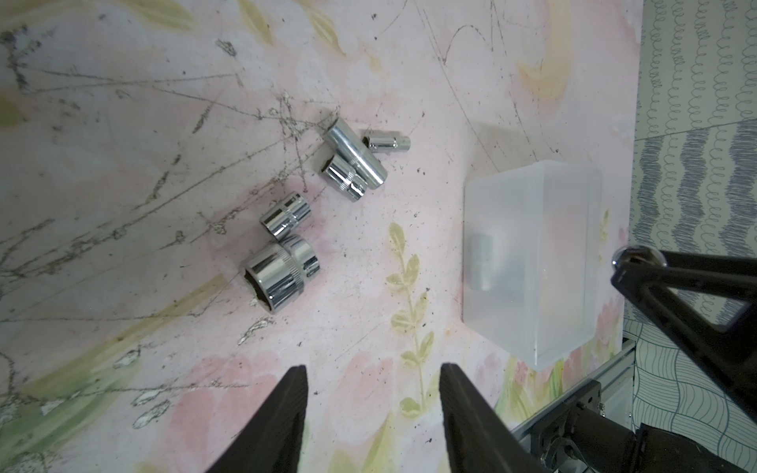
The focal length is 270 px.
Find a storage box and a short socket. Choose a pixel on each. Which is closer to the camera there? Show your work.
Storage box: pixel (532, 207), depth ≈ 19.2 cm
Short socket: pixel (290, 211), depth ≈ 14.8 cm
Compare the depths: 14.8 < 19.2
Closer: short socket
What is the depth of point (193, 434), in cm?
14.3
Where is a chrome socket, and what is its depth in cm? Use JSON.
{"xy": [382, 142], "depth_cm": 18.7}
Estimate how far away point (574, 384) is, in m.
0.404
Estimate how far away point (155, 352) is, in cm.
13.2
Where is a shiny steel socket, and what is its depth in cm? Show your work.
Location: (340, 136)
Opposite edges: (330, 126), (382, 183)
Span in the image = √((382 − 330)² + (183 − 126)²) = 77 px
Actual span ≈ 4.7 cm
Distance from the camera = focal length × actual span / span in the image = 270 × 4.7 / 77 = 16.5 cm
